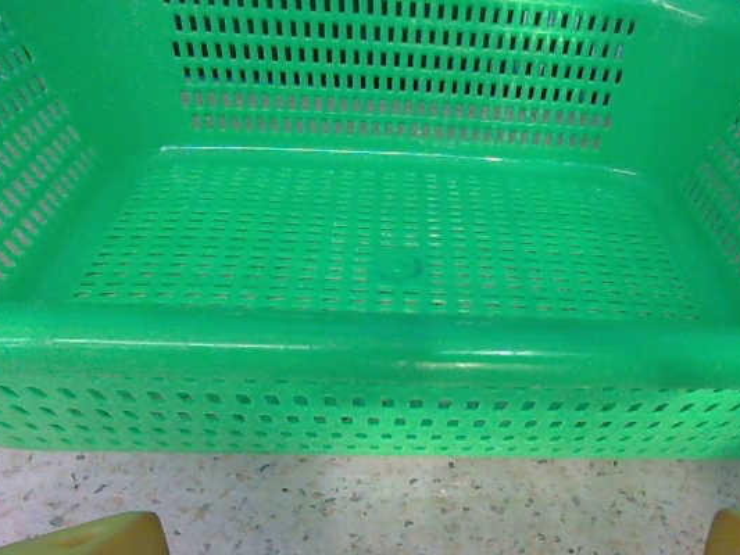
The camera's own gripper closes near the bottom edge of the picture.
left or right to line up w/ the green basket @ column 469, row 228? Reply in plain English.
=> The answer is right.
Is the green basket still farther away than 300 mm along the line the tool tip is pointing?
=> No
